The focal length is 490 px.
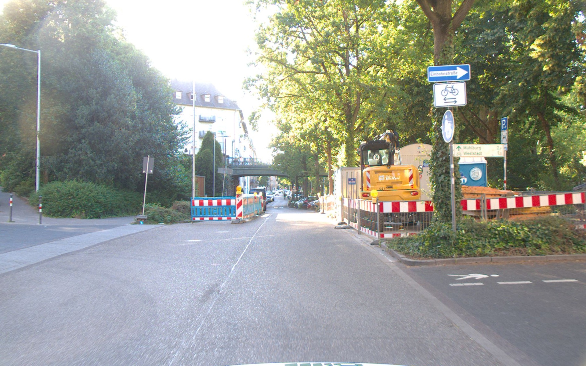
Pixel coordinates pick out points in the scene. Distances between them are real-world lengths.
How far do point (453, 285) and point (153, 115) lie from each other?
28779 millimetres

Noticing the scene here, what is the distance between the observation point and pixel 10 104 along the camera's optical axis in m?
24.8

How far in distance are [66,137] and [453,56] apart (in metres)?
21.0

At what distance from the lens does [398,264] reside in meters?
8.95

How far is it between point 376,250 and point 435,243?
1721 millimetres

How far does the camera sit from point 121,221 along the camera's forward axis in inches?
837

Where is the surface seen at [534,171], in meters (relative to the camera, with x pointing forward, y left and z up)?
(25.59, -12.30, 0.42)

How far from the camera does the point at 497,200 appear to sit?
11832 mm

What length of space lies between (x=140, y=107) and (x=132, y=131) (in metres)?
1.78

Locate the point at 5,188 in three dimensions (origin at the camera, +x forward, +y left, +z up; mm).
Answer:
(31930, 18945, -535)

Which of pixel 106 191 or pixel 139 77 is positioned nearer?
pixel 106 191

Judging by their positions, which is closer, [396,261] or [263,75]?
[396,261]

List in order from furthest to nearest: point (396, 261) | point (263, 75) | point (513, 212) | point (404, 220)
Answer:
point (263, 75), point (404, 220), point (513, 212), point (396, 261)

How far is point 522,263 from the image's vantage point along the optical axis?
28.1 ft

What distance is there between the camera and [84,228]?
681 inches

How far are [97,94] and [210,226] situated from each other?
12095 millimetres

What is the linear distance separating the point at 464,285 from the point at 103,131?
72.3 ft

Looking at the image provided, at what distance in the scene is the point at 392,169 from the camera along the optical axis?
15518 millimetres

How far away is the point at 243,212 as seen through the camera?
21133mm

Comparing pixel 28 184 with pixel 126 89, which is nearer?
pixel 126 89

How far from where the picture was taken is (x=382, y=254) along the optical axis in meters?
10.1

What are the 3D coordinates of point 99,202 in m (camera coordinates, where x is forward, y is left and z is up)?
(22.96, 9.23, -1.00)

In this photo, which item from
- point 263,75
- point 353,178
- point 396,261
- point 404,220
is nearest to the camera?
point 396,261
